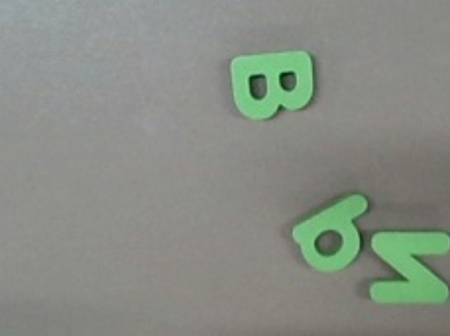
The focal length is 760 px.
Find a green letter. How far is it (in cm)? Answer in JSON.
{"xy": [395, 250], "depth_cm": 30.8}
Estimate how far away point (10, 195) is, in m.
0.312
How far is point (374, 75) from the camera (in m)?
0.301
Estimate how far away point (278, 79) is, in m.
0.294
